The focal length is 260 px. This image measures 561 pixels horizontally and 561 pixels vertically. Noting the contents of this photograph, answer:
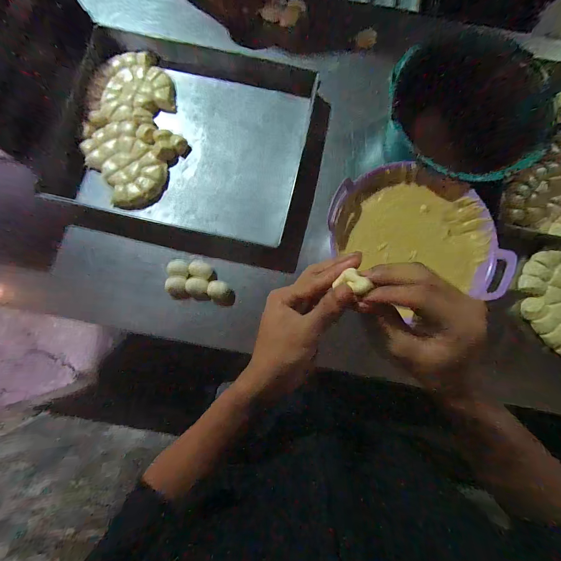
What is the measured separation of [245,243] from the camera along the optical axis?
55.9 centimetres

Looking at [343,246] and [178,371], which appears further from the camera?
[343,246]

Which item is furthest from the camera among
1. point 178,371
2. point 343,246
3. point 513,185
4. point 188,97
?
point 188,97

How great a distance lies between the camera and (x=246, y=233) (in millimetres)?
561

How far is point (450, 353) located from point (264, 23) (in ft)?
2.647

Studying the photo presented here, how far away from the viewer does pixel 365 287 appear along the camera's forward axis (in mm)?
223

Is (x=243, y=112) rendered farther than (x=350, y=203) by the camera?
Yes

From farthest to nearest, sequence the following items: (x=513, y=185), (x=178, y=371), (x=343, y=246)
(x=513, y=185) > (x=343, y=246) > (x=178, y=371)

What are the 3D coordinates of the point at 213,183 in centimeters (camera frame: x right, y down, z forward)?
(-15.0, -21.8, 59.4)

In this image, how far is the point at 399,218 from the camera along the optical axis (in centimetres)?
49.6

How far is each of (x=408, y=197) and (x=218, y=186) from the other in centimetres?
39.4

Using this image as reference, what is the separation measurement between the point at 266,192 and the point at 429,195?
12.71 inches

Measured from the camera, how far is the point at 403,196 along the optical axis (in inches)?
19.24

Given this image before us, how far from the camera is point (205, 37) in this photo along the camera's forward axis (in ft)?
2.107

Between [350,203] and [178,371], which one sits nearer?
[178,371]

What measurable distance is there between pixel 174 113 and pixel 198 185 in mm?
181

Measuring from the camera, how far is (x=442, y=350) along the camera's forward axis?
209 millimetres

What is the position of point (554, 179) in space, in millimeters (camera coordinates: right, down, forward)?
(573, -211, 552)

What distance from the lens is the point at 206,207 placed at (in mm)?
580

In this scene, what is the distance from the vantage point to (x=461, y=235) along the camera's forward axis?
1.579 feet

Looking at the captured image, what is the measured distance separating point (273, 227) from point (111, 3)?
694mm

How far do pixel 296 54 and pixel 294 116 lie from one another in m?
0.205

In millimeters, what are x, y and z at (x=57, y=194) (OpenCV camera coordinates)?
(-460, -177, 543)
